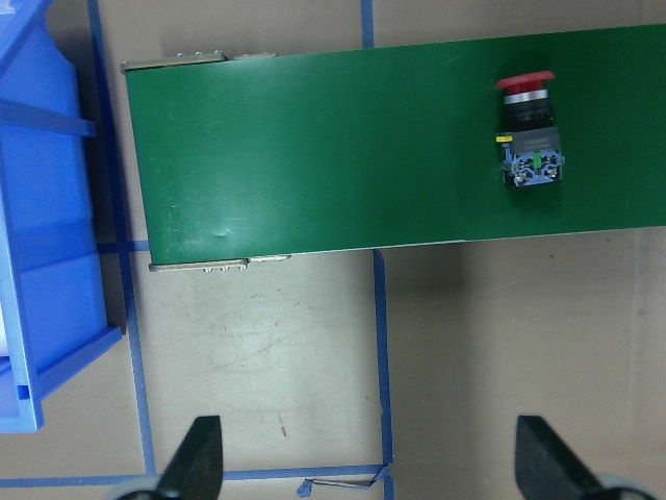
What's the z-distance of the blue bin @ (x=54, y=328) from the camera? Roughly is fine. -> 15 in
How far do the fingertips need to slide left or right to match up with the blue bin? Roughly is fine. -> Left: 9 in
